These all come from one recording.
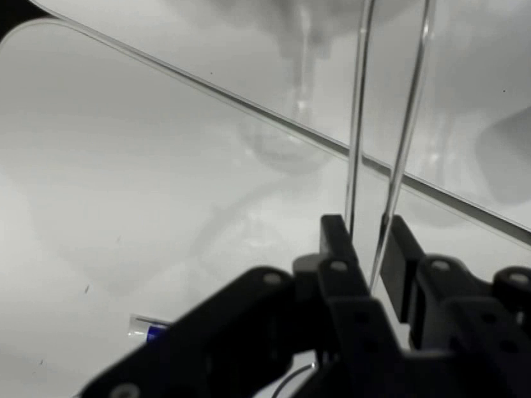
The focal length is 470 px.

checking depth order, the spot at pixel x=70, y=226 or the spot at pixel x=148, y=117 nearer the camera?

spot at pixel x=148, y=117

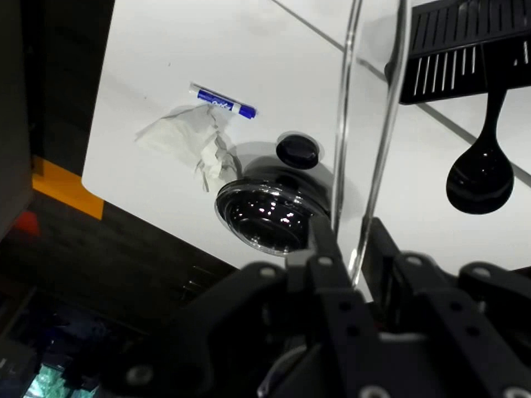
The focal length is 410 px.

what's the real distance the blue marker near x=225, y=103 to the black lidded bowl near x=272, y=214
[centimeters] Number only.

21.8

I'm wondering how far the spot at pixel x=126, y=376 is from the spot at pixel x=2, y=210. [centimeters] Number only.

272.4

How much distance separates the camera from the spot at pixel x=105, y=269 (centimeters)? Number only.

429.2

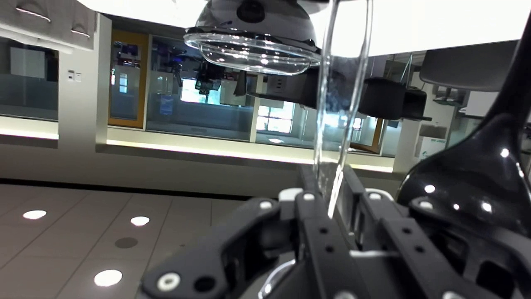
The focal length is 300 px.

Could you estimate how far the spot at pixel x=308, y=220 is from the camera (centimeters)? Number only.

10.4

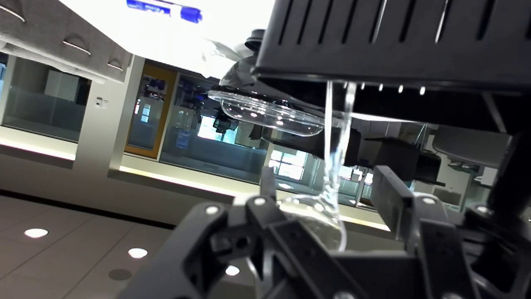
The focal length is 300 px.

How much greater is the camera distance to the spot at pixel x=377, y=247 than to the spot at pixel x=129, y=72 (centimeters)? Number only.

90.2

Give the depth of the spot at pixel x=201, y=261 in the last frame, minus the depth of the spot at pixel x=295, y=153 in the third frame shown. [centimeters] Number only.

-592.8

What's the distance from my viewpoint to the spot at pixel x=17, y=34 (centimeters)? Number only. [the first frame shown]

30.1

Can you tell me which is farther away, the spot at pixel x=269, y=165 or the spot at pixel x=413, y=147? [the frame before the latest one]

spot at pixel x=413, y=147

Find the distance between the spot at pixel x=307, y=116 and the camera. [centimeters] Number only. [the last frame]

48.0

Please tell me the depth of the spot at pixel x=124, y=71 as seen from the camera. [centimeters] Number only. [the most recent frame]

253.0

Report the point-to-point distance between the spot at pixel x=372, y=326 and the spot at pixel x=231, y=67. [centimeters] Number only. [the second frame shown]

60.1

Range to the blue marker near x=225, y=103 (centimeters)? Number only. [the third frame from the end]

69.8

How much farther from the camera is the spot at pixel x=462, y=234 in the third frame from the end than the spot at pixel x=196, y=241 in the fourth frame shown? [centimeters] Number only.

70.7

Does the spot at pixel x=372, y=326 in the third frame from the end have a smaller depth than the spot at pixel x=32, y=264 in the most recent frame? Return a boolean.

true

